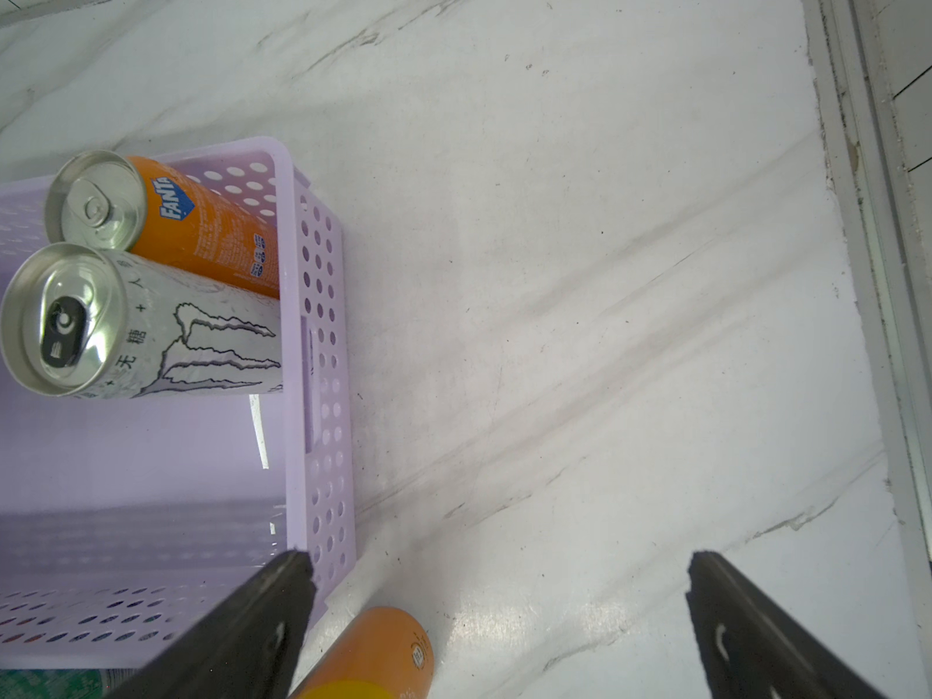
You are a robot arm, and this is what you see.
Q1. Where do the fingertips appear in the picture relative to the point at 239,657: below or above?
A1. above

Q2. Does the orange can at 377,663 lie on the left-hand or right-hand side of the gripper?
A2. left

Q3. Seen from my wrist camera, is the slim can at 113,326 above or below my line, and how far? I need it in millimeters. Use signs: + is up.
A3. 30

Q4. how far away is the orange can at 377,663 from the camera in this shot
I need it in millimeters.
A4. 207

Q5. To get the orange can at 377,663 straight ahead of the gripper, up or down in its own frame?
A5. down

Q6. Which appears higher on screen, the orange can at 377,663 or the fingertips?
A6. the fingertips

